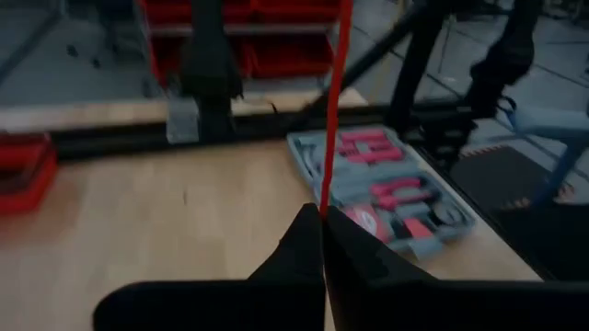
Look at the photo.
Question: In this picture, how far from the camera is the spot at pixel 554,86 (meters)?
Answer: About 3.039 m

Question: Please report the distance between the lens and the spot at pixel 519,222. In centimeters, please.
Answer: About 55.4 cm

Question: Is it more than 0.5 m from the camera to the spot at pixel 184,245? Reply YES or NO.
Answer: NO

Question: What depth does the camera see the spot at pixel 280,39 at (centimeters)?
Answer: About 192.2 cm

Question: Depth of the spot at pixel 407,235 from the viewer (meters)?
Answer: About 0.384 m

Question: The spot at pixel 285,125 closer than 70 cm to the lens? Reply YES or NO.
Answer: YES

